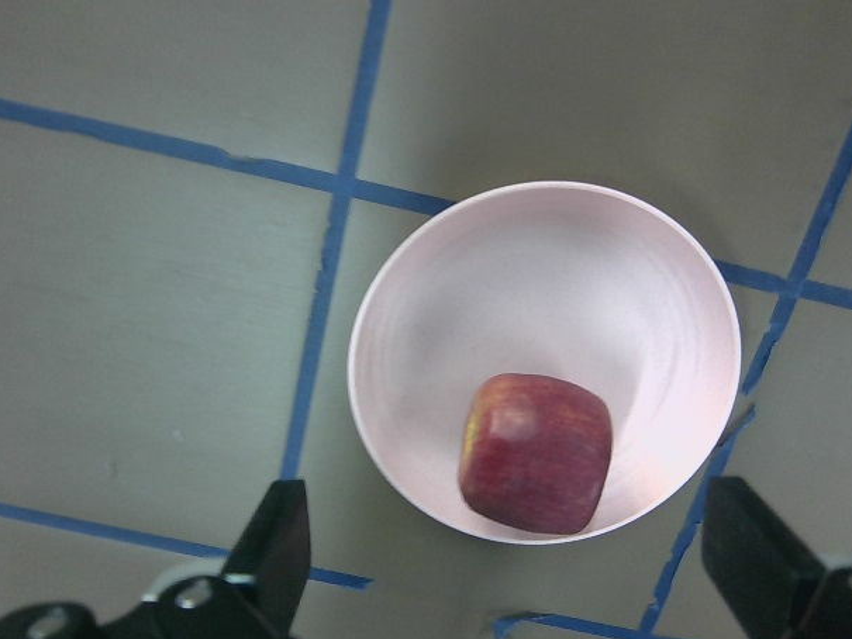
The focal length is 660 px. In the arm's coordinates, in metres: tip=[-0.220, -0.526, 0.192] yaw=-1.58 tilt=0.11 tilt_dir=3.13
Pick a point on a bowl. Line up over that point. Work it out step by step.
Bowl: at (565, 280)
Spot straight below the gripper: (486, 295)
Error right in the image ≈ 0.041 m
Error up in the image ≈ 0.006 m
Image right, in the arm's axes = (cos(yaw), sin(yaw)) = (cos(-1.58), sin(-1.58)) = (-0.009, -1.000)
Image up, in the arm's axes = (-sin(yaw), cos(yaw)) = (1.000, -0.009)
Move = error right × image right + error up × image up = 0.041 × (-0.009, -1.000) + 0.006 × (1.000, -0.009) = (0.006, -0.041) m
New position = tip + move = (-0.220, -0.526) + (0.006, -0.041) = (-0.214, -0.567) m
Distance to move = √(0.006² + (-0.041)²) = 0.041 m
Already lined up (within 0.02 m)? 0.041 ≥ 0.02, so no
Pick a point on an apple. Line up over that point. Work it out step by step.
Apple: at (537, 435)
Spot straight below the gripper: (486, 295)
Error right in the image ≈ 0.021 m
Error up in the image ≈ -0.048 m
Image right, in the arm's axes = (cos(yaw), sin(yaw)) = (cos(-1.58), sin(-1.58)) = (-0.009, -1.000)
Image up, in the arm's axes = (-sin(yaw), cos(yaw)) = (1.000, -0.009)
Move = error right × image right + error up × image up = 0.021 × (-0.009, -1.000) + (-0.048) × (1.000, -0.009) = (-0.048, -0.021) m
New position = tip + move = (-0.220, -0.526) + (-0.048, -0.021) = (-0.268, -0.547) m
Distance to move = √((-0.048)² + (-0.021)²) = 0.052 m
Already lined up (within 0.02 m)? 0.052 ≥ 0.02, so no
